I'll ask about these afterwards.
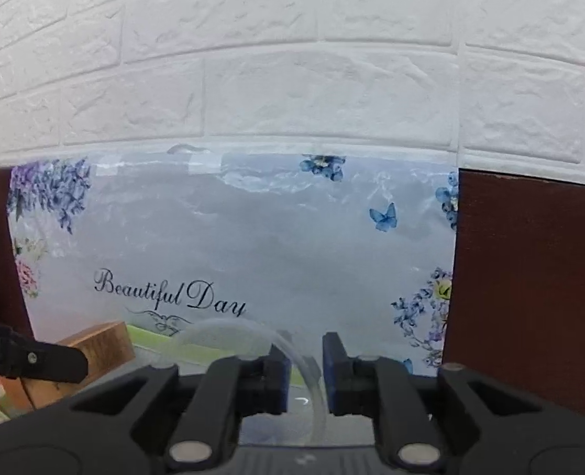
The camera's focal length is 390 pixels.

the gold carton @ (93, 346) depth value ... 31.6 centimetres
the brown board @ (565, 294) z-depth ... 22.7 centimetres
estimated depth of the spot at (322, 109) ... 27.9 centimetres
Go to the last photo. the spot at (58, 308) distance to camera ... 39.1 centimetres
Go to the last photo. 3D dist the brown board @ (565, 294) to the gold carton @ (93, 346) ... 39.4 centimetres
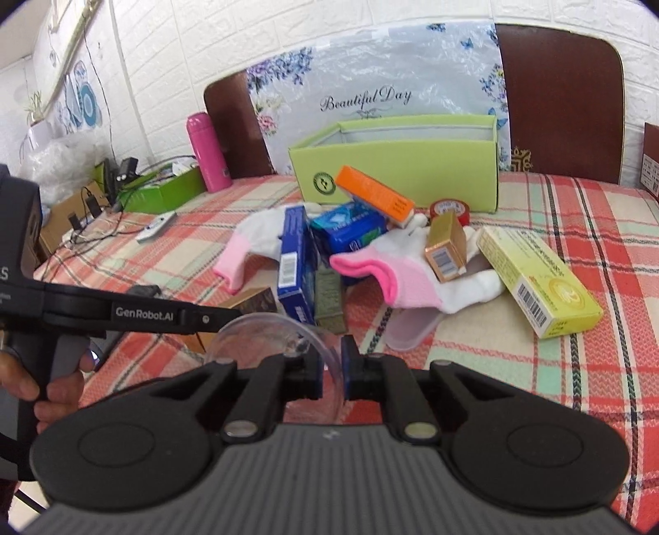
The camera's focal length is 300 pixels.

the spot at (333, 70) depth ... 46.0 centimetres
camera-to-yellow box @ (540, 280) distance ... 18.8 centimetres
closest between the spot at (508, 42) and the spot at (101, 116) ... the spot at (508, 42)
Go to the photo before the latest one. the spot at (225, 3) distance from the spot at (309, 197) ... 18.3 centimetres
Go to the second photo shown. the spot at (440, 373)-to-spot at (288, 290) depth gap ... 10.0 centimetres
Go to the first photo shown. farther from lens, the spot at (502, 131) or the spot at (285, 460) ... the spot at (502, 131)
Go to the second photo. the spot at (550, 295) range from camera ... 17.4 centimetres
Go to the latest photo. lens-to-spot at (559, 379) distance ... 15.2 centimetres
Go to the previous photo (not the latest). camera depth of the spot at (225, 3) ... 28.2 centimetres
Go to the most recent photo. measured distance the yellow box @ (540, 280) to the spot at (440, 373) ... 16.4 centimetres
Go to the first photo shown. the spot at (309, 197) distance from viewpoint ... 27.2 centimetres
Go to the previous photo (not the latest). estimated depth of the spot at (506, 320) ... 24.4 centimetres
